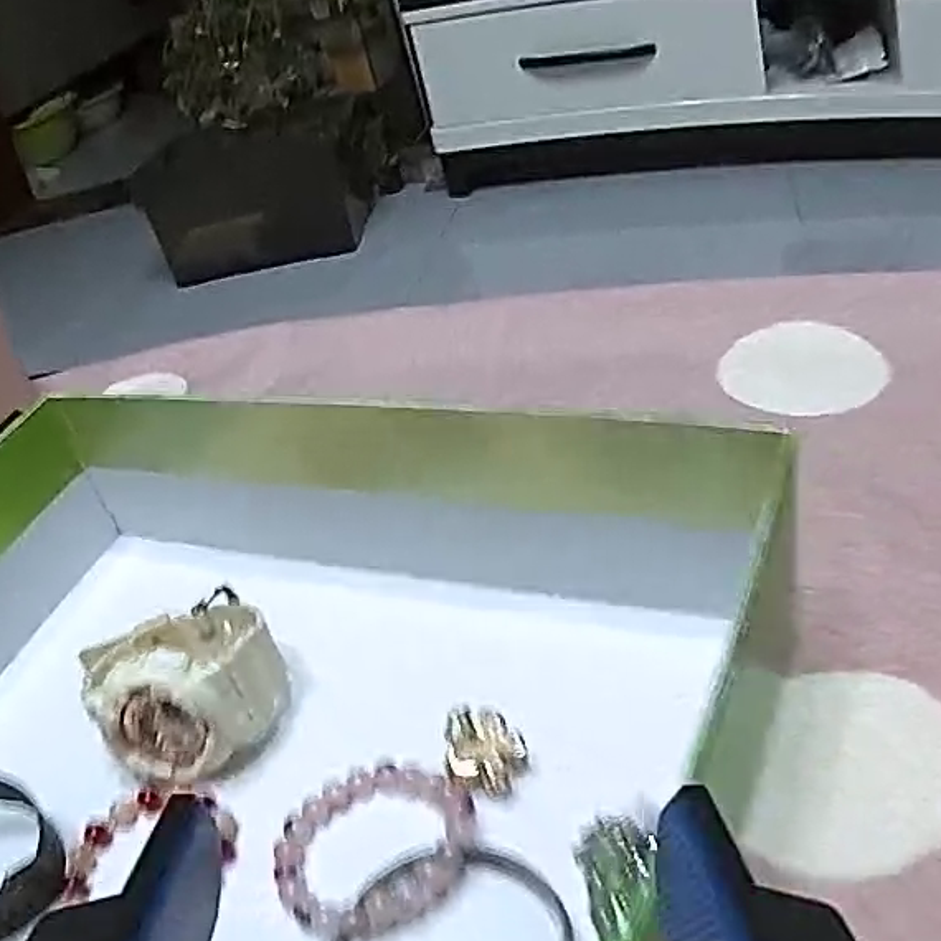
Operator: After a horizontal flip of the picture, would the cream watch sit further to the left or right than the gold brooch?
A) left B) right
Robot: B
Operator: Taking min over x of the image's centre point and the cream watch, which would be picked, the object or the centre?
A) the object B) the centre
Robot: A
